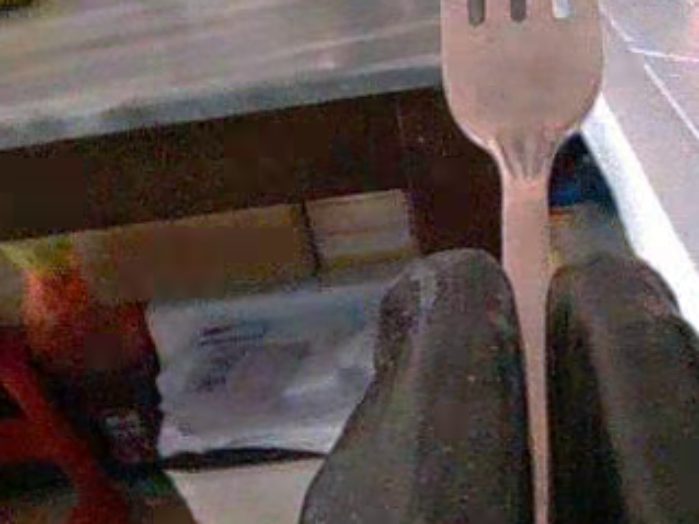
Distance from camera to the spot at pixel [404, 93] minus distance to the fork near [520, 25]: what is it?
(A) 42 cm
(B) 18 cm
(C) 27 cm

A

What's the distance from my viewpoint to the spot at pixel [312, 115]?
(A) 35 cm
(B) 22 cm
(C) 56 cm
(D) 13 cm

C

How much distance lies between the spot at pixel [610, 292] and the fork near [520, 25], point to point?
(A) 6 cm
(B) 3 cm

A

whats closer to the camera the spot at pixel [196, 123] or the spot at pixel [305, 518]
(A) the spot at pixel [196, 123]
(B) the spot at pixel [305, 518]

B

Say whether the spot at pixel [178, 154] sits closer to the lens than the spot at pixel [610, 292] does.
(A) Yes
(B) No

B

